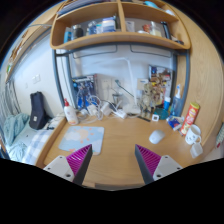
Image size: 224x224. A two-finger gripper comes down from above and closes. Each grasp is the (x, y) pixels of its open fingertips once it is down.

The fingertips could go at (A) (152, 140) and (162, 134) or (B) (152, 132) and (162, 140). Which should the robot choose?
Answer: B

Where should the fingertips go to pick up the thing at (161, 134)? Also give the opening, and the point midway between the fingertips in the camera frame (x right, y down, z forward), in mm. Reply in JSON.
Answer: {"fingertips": [[151, 133], [161, 141]], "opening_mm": 83, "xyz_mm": [246, 145, 430]}

